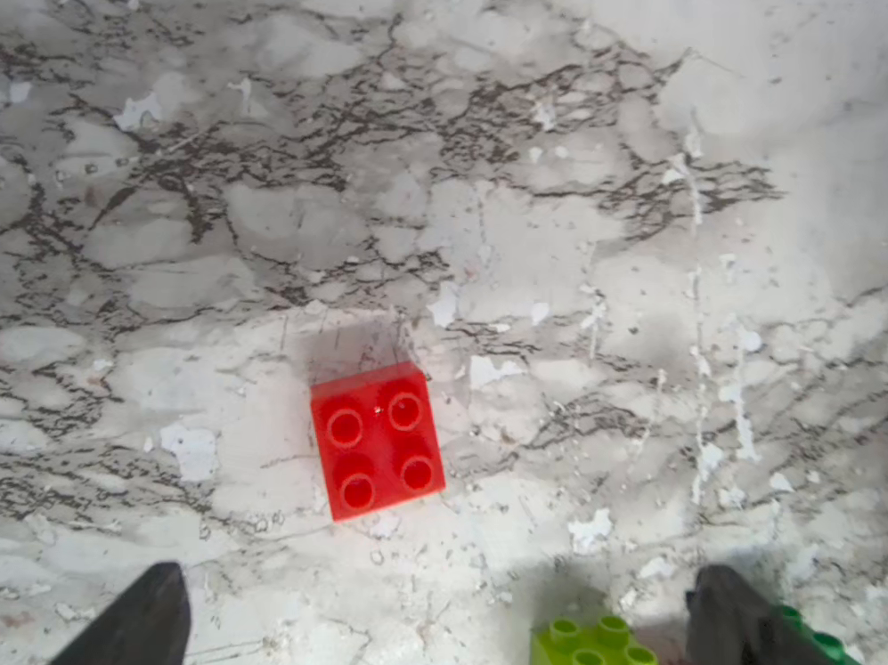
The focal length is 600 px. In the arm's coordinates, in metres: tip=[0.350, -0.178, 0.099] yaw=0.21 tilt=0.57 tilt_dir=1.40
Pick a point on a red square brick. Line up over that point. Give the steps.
Red square brick: at (375, 442)
Spot straight below the gripper: (377, 467)
Offset right in the picture ≈ 0.000 m
Offset up in the picture ≈ 0.005 m
Picture right, in the arm's axes = (cos(yaw), sin(yaw)) = (cos(0.21), sin(0.21)) = (0.978, 0.208)
Picture up, in the arm's axes = (-sin(yaw), cos(yaw)) = (-0.208, 0.978)
Move = offset right · picture right + offset up · picture up = 0.000 · (0.978, 0.208) + 0.005 · (-0.208, 0.978) = (-0.001, 0.005) m
Target = tip + move = (0.350, -0.178) + (-0.001, 0.005) = (0.349, -0.173) m
Distance to move = √((-0.001)² + 0.005²) = 0.005 m
Lined up before moving (within 0.02 m)? 0.005 < 0.02, so yes
